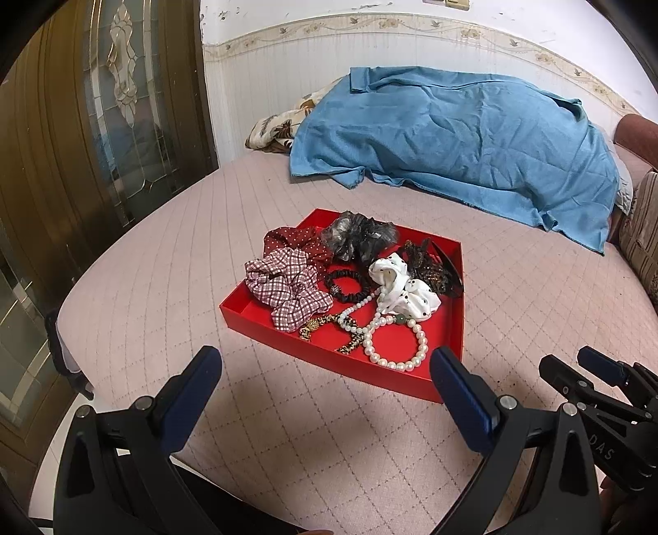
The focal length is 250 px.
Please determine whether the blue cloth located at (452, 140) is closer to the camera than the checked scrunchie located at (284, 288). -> No
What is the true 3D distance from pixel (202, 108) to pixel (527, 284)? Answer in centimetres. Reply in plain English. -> From pixel (202, 108) to pixel (527, 284) it is 130.3 cm.
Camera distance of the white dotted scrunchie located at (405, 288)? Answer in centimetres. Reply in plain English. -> Measured from the camera, the white dotted scrunchie located at (405, 288) is 27.8 cm away.
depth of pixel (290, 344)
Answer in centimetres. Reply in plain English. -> Relative to the camera, pixel (290, 344) sits at a depth of 22.5 cm.
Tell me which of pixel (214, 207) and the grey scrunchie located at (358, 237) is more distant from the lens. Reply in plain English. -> Of pixel (214, 207) and the grey scrunchie located at (358, 237), the one with the larger depth is pixel (214, 207).
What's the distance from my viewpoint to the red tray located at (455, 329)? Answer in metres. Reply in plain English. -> From where the picture was taken, the red tray located at (455, 329) is about 0.240 m away.
